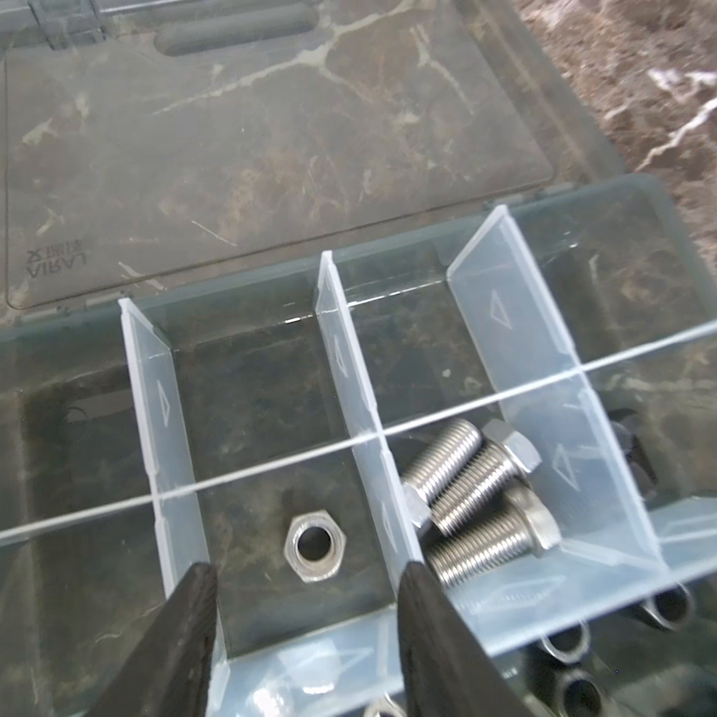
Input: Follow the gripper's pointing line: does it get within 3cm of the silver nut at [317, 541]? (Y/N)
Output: N
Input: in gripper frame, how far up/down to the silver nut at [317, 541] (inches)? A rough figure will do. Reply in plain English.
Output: The gripper's vertical error to the silver nut at [317, 541], expressed in its own frame, is 2in down.
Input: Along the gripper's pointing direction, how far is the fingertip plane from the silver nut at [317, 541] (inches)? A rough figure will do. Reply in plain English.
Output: The gripper's remaining advance to be level with the silver nut at [317, 541] is 2in.
